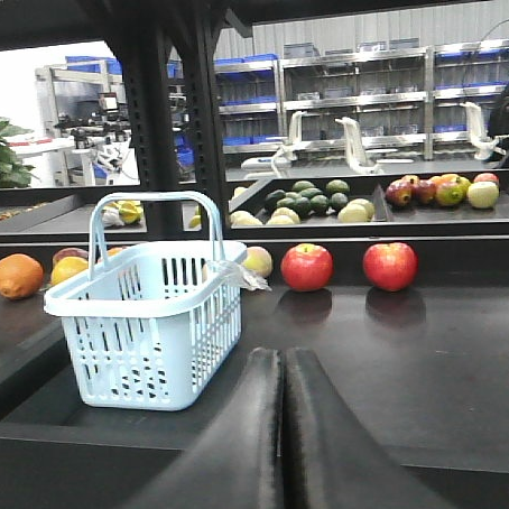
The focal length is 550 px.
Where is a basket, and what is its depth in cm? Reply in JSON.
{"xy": [153, 320], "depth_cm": 63.1}
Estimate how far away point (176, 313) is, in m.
0.615
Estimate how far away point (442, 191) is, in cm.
165.0
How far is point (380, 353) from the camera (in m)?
0.788
